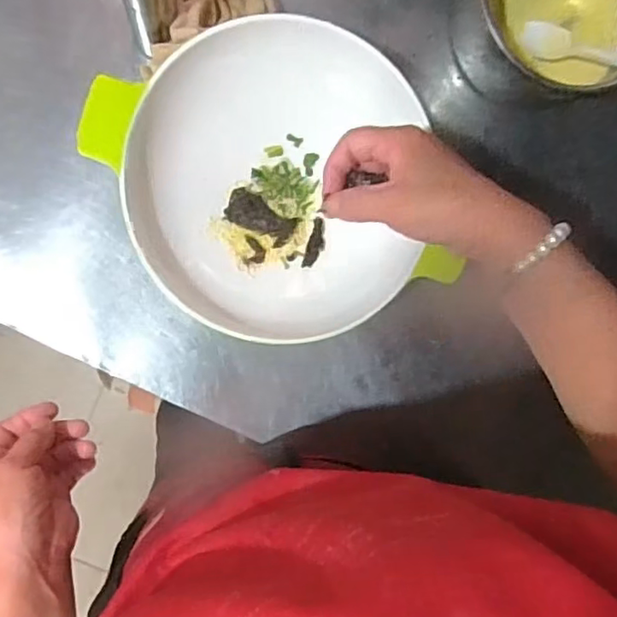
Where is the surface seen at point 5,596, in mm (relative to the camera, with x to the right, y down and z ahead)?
(-188, 179, 343)

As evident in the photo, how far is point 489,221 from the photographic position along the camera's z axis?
13.91 inches

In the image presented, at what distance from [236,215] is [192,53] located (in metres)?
0.114

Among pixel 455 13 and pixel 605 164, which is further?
pixel 605 164

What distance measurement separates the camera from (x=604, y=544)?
21.1 cm

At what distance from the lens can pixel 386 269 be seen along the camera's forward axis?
0.481 metres

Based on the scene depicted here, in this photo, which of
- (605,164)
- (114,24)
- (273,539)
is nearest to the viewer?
(273,539)

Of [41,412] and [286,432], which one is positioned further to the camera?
[286,432]

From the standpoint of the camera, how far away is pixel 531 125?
51.5 cm

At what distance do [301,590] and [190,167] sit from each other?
13.22 inches

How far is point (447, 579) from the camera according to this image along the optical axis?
7.93 inches

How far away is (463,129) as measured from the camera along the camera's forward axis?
53.3 cm

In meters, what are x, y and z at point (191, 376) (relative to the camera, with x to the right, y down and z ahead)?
(-0.099, 0.060, 0.496)

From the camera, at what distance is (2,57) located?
484 millimetres

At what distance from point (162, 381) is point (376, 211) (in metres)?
0.236

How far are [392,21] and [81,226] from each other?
0.310 metres

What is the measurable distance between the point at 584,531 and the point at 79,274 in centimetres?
41.6

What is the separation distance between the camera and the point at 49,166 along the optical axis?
19.13 inches

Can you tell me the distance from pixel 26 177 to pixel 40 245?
53 millimetres

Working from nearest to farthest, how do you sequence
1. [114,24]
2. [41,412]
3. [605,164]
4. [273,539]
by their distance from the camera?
[273,539], [41,412], [114,24], [605,164]

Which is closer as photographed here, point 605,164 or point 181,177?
point 181,177

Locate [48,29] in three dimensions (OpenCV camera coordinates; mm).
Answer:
(-201, -211, 485)

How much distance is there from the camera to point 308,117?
48.0 centimetres
